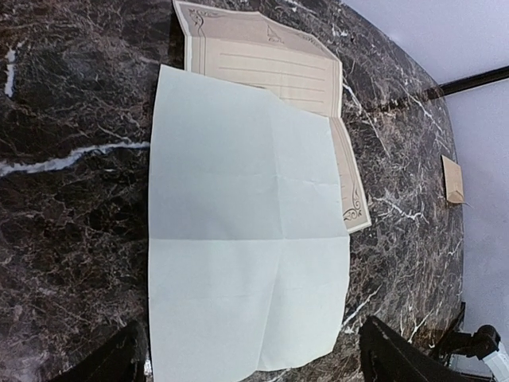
tool tip to the white sheet near 250,252 along axis - 92 mm
fingertips → the cream scroll-bordered page near 244,48 - 219 mm
